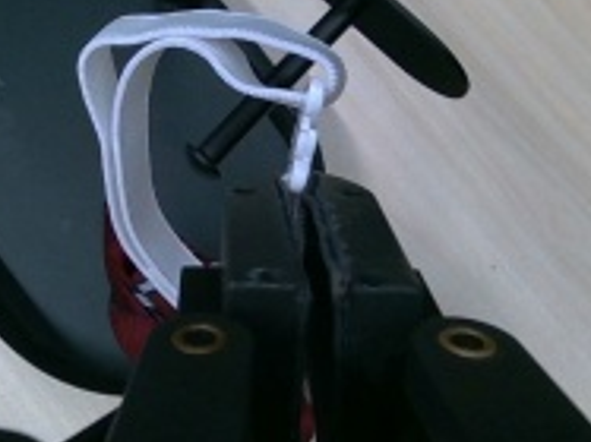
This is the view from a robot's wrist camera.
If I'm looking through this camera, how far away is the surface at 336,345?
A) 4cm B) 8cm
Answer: B
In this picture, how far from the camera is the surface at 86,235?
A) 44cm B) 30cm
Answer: B
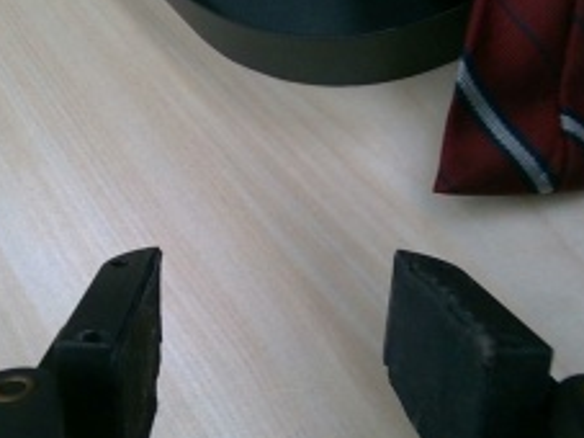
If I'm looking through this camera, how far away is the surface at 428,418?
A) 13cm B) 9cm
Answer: B
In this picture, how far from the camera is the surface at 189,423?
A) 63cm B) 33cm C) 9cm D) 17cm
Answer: D
